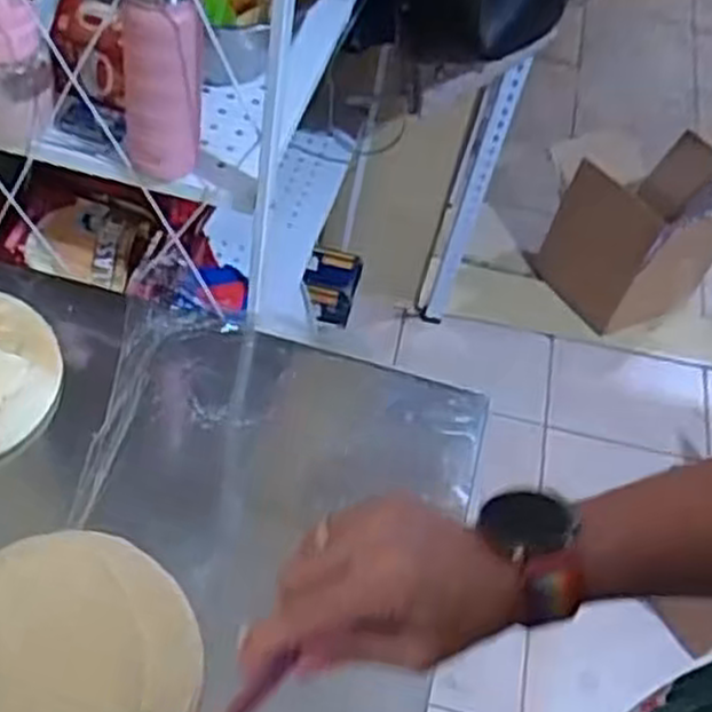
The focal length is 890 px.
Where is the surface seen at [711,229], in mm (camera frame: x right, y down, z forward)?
(637, -218, 1818)

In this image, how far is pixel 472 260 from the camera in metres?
1.98

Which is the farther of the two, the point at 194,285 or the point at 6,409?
the point at 194,285

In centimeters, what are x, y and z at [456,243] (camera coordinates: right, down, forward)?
(19.1, -21.8, 191.4)

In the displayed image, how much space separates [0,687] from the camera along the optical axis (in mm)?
576

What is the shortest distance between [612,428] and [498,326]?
305 millimetres

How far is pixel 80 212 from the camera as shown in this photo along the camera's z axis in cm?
101.6

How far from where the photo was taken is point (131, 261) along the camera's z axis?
3.166 feet

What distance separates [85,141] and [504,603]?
61.3 centimetres

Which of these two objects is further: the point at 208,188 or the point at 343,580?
the point at 208,188

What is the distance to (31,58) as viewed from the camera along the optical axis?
76.4cm

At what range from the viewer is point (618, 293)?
1.94 m

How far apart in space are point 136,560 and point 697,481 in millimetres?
411

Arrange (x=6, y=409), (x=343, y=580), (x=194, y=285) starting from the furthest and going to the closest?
(x=194, y=285)
(x=6, y=409)
(x=343, y=580)

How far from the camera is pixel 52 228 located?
3.265 ft

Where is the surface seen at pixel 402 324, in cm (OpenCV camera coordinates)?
(8.4, -5.5, 186.3)

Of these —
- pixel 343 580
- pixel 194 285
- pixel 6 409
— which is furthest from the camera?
pixel 194 285

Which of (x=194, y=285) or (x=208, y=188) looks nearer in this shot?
(x=208, y=188)

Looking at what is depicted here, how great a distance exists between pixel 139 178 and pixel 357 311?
1.04m

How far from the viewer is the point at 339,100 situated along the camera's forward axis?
4.468ft

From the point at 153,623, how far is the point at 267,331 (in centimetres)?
33.4

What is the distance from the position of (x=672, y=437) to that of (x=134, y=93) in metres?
1.36

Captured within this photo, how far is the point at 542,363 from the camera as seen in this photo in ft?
6.15
